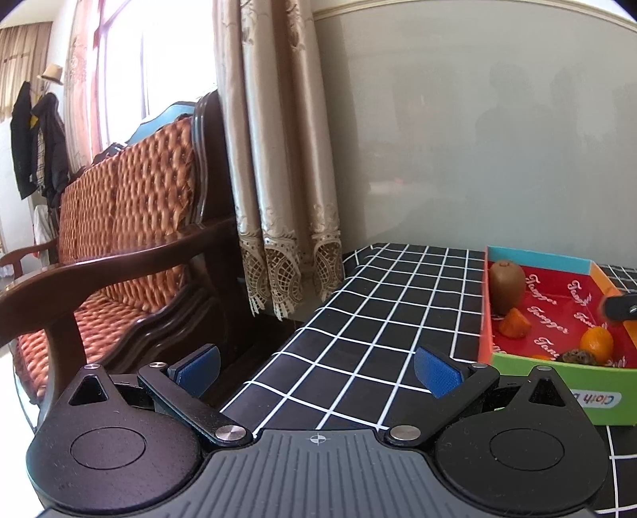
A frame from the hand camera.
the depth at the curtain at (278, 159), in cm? roughly 51.7 centimeters
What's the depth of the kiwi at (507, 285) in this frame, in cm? roughly 26.3 centimeters
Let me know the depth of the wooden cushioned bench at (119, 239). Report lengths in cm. roughly 80.5 centimeters
